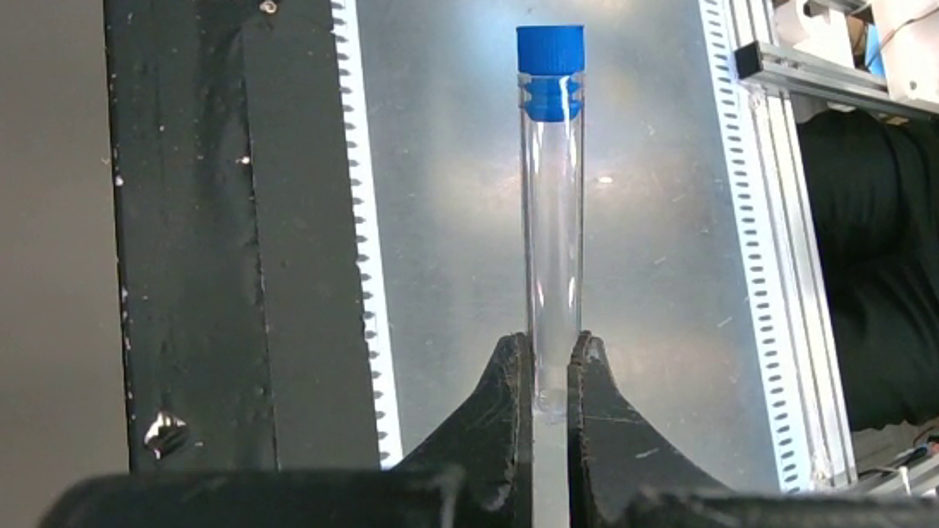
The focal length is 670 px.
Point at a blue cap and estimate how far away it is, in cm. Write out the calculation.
Position in the image: (551, 50)
Edges: (518, 50), (583, 50)
Apparent size = 583 − 518 = 65 px
True size ≈ 1.2 cm
Distance = focal length × true size ÷ apparent size = 670 × 1.2 ÷ 65 = 12.4 cm
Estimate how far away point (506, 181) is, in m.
0.45
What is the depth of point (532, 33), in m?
0.12
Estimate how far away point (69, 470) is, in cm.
28.4
